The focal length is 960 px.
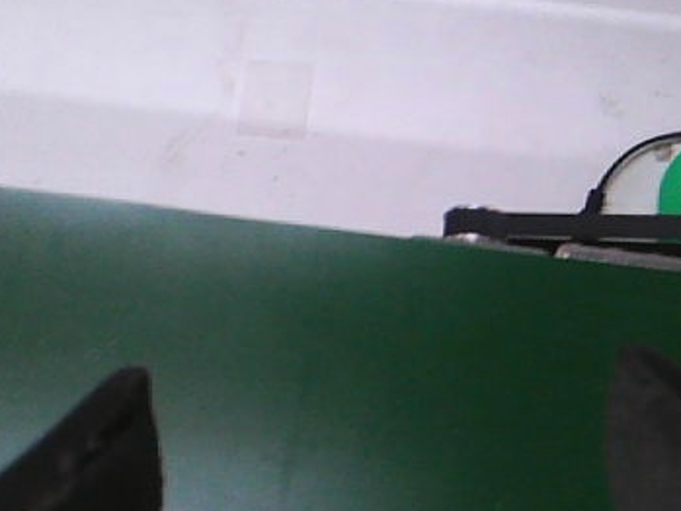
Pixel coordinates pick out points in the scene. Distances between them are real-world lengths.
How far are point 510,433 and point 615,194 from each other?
0.465 ft

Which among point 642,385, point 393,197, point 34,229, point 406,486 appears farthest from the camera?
point 393,197

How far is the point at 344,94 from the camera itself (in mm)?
425

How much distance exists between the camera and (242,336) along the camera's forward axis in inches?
12.43

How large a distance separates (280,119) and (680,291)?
18.7 centimetres

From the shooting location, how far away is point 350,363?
31.2 cm

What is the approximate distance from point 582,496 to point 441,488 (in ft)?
0.139

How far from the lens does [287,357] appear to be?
1.028 ft

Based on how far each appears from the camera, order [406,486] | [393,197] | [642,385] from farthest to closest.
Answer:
[393,197] → [406,486] → [642,385]

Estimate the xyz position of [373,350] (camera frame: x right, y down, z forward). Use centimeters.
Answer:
(1.1, 3.0, 31.4)

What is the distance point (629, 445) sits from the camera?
0.107 meters

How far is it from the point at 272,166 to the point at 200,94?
50 mm

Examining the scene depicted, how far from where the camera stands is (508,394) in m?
0.308

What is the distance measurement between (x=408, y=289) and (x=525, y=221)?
0.058 metres

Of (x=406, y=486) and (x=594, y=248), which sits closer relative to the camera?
(x=406, y=486)

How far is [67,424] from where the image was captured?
0.322 ft

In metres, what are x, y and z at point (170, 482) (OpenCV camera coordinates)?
(-0.051, 0.068, 0.301)

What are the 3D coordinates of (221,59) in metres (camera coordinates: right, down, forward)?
(-0.054, -0.089, 0.432)

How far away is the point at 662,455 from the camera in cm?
9.7

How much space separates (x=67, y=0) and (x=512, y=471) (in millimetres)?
295

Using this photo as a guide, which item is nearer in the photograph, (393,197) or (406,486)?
(406,486)

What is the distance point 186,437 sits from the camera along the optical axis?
0.305 m
